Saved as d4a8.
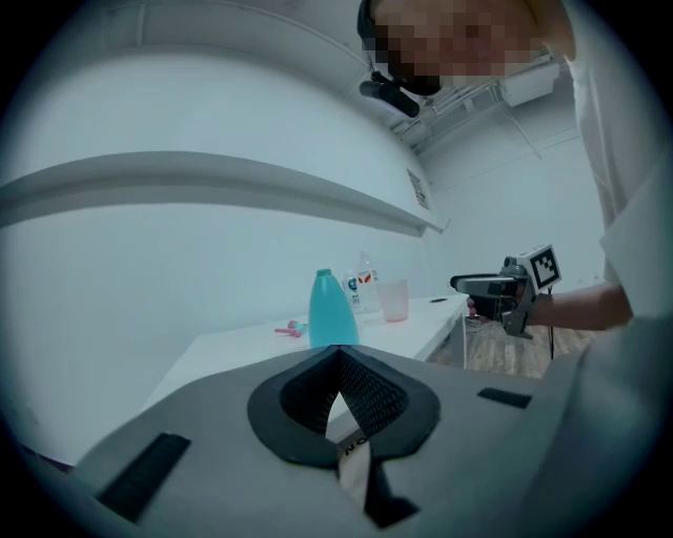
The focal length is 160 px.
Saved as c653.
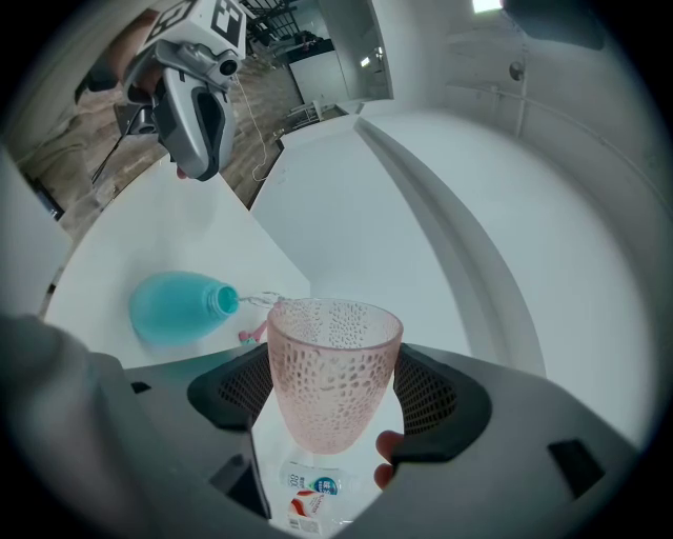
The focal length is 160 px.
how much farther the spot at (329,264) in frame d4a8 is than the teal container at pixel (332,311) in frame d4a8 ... 72.7 centimetres
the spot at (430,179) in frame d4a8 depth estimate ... 230.6 centimetres
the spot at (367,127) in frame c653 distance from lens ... 177.5 centimetres
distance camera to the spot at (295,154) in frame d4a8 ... 76.5 centimetres
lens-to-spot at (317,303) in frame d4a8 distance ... 24.0 centimetres
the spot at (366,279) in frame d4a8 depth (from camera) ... 54.8 centimetres
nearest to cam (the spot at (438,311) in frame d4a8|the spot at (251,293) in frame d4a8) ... the spot at (438,311) in frame d4a8
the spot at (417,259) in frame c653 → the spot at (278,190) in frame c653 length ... 146.6 centimetres
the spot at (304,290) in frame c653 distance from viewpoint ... 61.3 centimetres
